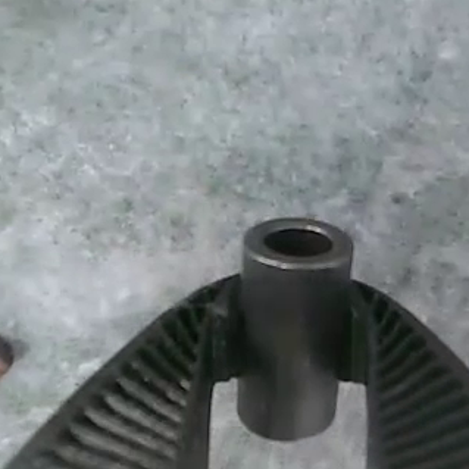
Input: Is the black sleeve small enough across to fit a 2 inches opening?
Output: yes
Input: What's the camera's distance to the black sleeve (inches)? A rough figure will do.
Output: Roughly 4 inches from the viewpoint.
